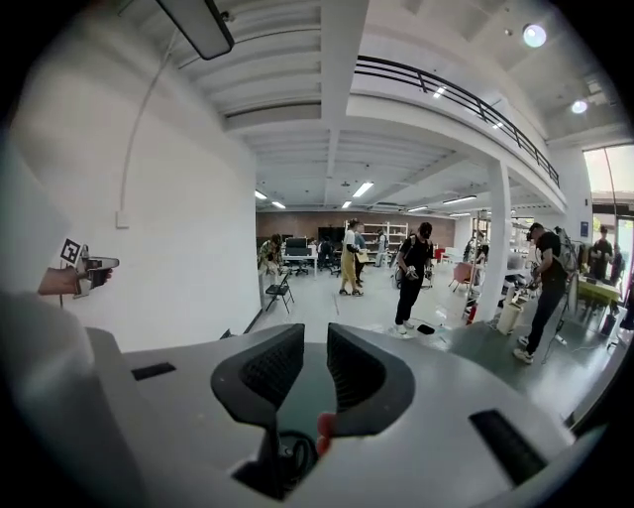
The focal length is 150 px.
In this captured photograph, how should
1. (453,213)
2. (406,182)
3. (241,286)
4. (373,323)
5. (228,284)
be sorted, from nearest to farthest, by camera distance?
1. (228,284)
2. (241,286)
3. (373,323)
4. (406,182)
5. (453,213)

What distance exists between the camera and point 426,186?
3.323 metres

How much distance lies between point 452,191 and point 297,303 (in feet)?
16.439

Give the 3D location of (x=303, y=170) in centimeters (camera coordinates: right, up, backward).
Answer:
(-32.0, 179.8, -308.3)

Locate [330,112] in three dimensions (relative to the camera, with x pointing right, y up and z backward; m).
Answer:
(0.117, 1.314, -1.119)

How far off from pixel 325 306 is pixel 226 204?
254.5 cm

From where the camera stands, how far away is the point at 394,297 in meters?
3.306

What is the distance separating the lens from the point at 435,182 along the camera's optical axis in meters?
2.993

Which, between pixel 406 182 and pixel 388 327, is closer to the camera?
pixel 388 327

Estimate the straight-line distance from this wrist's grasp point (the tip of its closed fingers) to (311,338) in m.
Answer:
2.257

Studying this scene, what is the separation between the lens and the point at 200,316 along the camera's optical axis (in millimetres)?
1126

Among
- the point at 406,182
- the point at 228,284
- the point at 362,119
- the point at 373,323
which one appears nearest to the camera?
the point at 362,119

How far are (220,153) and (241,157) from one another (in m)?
0.504

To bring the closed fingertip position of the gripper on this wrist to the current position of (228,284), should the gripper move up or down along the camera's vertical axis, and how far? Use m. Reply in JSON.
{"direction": "down", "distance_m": 0.349}

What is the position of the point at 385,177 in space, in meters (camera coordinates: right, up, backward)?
(1.653, 1.805, -3.256)

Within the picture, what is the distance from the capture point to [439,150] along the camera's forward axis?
1780 mm

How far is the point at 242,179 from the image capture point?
1.894m

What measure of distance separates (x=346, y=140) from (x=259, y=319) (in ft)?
10.725

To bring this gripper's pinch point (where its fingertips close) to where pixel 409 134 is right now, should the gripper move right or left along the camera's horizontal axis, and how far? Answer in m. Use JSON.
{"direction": "right", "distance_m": 1.038}

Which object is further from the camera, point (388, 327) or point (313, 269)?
point (313, 269)

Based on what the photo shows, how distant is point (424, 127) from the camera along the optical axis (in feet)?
3.627

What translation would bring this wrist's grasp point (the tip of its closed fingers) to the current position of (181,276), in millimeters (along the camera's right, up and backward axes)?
(-1097, -151, -851)

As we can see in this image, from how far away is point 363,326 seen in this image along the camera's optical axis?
2264 mm

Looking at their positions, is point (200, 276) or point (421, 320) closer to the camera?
point (200, 276)

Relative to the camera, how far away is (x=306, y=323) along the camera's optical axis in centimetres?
237.7

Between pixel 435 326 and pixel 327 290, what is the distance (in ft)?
8.445

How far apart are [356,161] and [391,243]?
356.2 cm
